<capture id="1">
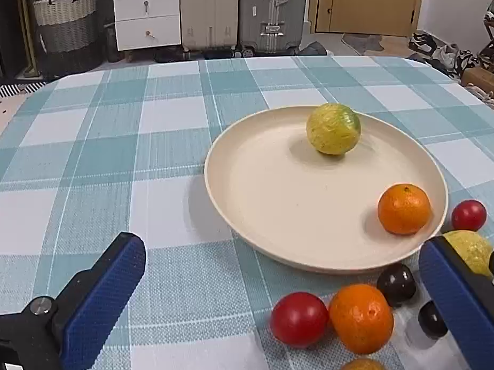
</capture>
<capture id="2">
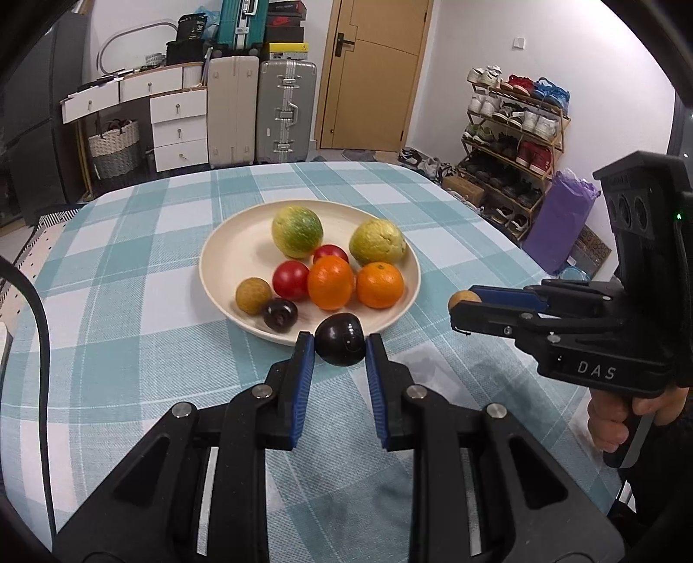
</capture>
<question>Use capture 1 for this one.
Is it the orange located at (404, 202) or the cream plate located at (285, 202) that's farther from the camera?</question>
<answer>cream plate</answer>
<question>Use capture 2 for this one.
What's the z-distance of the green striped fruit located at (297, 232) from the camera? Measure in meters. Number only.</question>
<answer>0.227</answer>
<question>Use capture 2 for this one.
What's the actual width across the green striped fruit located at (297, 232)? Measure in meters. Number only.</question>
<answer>0.049</answer>
